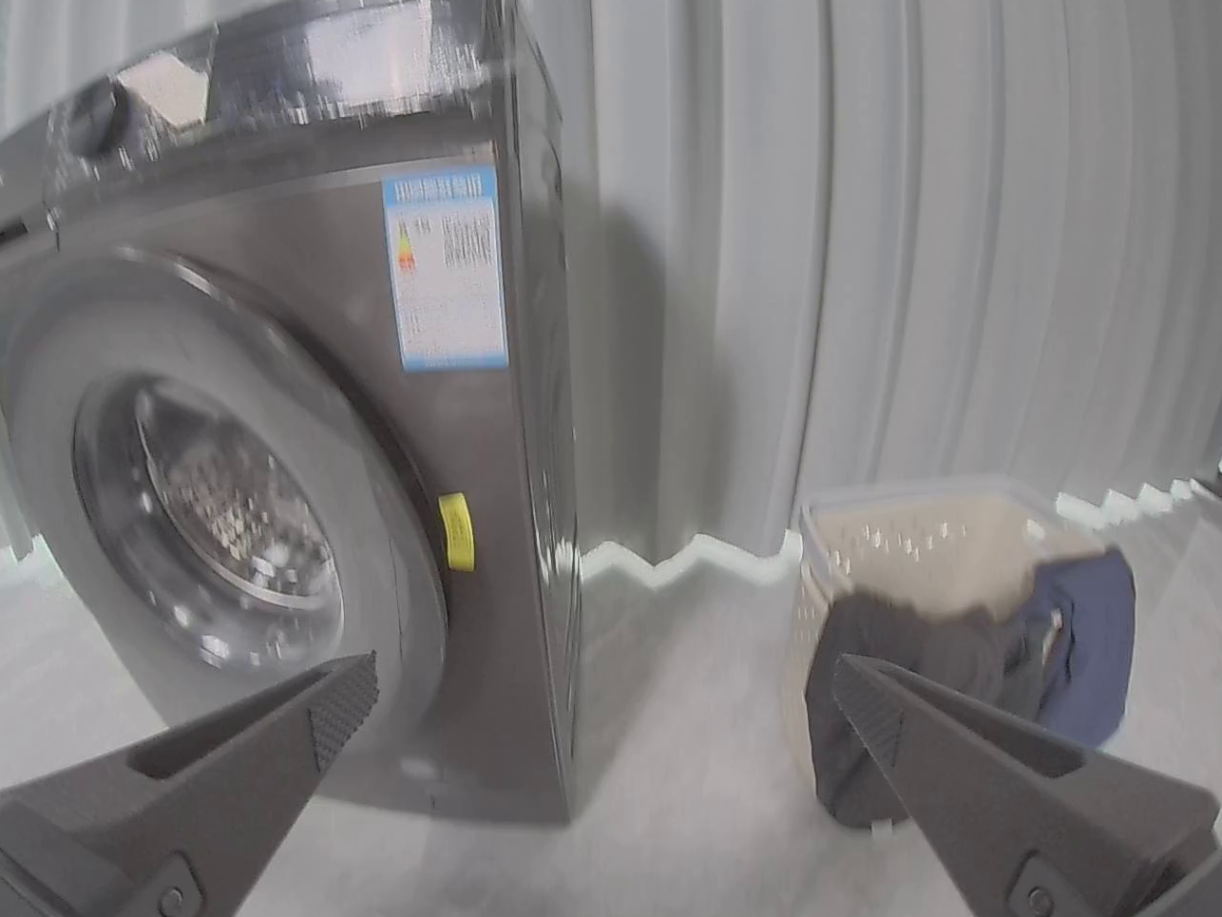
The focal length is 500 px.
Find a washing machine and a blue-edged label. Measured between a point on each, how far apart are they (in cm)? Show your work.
Washing machine: at (267, 278), depth ≈ 27.1 cm
Blue-edged label: at (438, 213), depth ≈ 25.8 cm
Difference across the image ≈ 12.1 cm
Depth difference = 27.1 − 25.8 = 1.3 cm
Total distance = √(difference across the image² + depth difference²) = √(12.1² + 1.3²) = 12.2 cm
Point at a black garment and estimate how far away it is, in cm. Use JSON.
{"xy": [977, 654], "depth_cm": 35.7}
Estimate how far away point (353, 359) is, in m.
0.291
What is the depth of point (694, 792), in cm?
55.9
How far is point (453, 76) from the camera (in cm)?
22.1
